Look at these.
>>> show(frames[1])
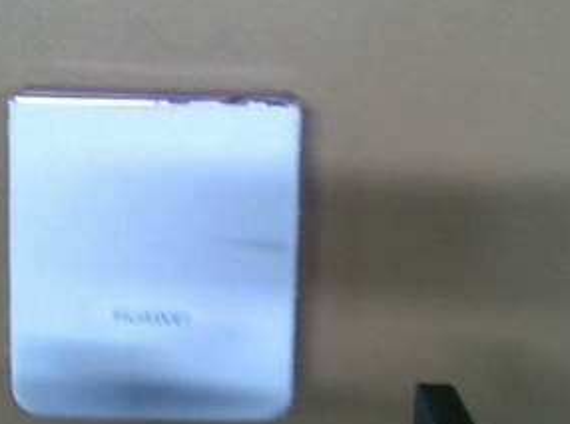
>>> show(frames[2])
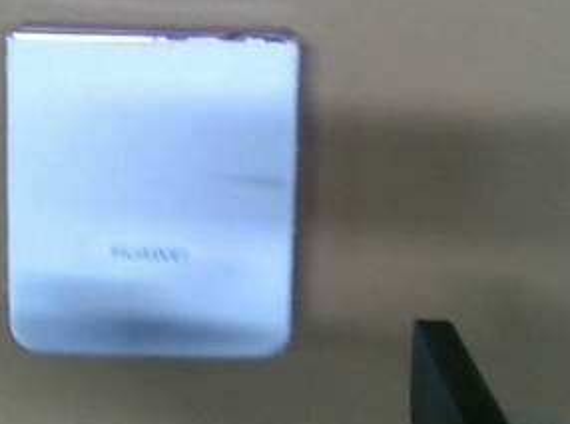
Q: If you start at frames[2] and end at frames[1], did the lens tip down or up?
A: up
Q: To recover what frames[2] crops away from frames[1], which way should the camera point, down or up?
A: up
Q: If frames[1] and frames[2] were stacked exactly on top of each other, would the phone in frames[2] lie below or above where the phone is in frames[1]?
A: above
